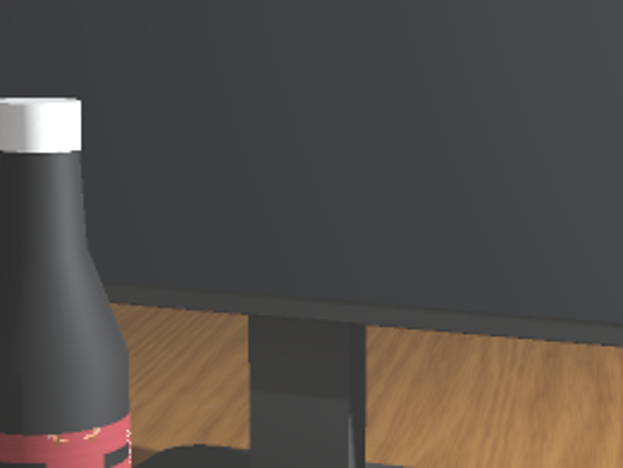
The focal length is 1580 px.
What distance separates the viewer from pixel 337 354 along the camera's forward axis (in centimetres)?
79.9

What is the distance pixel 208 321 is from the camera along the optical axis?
1.301 m

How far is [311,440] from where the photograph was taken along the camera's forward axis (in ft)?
2.664

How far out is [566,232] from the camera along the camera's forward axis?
73.5 centimetres

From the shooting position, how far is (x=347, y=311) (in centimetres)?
78.4

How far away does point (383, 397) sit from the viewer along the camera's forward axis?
1063 mm

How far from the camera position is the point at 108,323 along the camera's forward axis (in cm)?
59.0

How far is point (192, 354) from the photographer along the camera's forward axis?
118.6 centimetres

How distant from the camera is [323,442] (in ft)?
2.656
